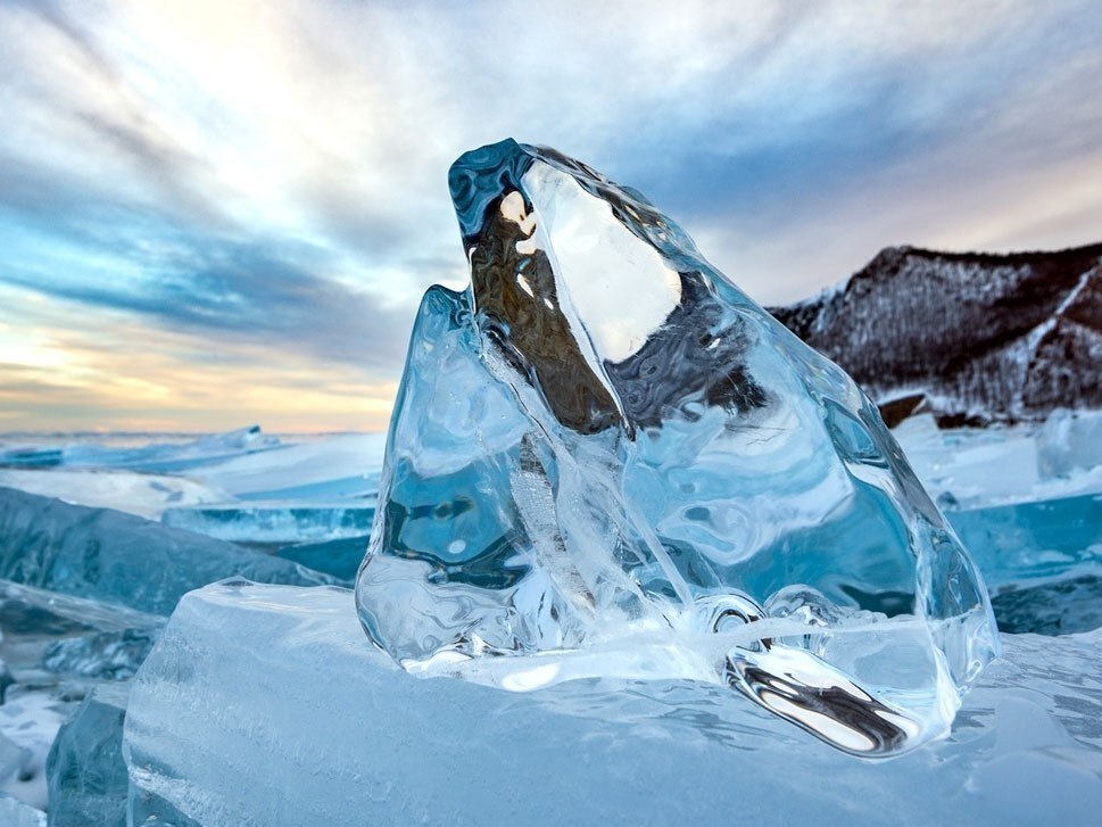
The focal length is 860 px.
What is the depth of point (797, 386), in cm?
56.4
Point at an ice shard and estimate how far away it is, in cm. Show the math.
Position in the image: (651, 478)
Endpoints: (422, 309), (955, 708)
Apparent size = √((955 − 422)² + (708 − 309)²) = 666 px
True size ≈ 46.0 cm
Distance = focal length × true size ÷ apparent size = 860 × 46.0 ÷ 666 = 59.4 cm
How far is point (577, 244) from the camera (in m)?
0.595
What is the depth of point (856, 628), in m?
0.537
